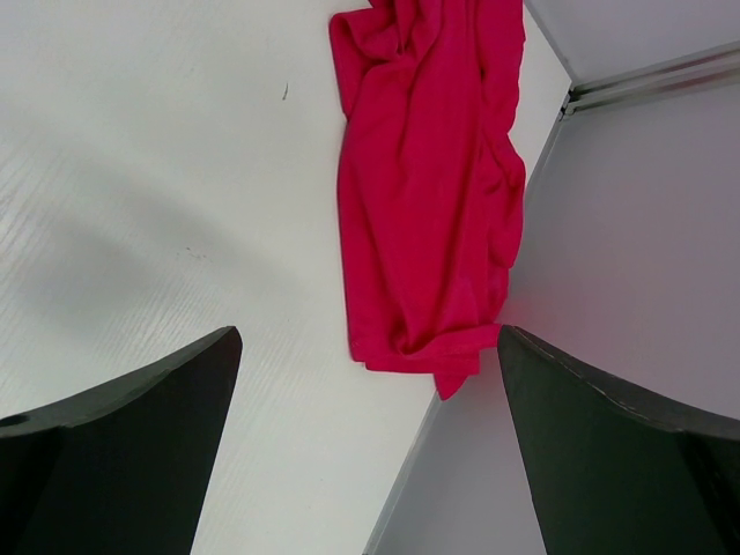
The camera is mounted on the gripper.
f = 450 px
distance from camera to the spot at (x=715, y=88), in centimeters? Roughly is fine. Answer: about 49 centimeters
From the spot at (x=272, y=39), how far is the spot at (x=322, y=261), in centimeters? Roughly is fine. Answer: about 18 centimeters
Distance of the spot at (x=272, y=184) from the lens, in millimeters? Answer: about 354 millimeters
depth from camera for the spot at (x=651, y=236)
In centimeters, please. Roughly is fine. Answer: about 45 centimeters
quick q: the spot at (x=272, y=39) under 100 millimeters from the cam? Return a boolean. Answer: false
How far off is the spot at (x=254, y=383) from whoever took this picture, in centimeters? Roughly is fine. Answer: about 36 centimeters
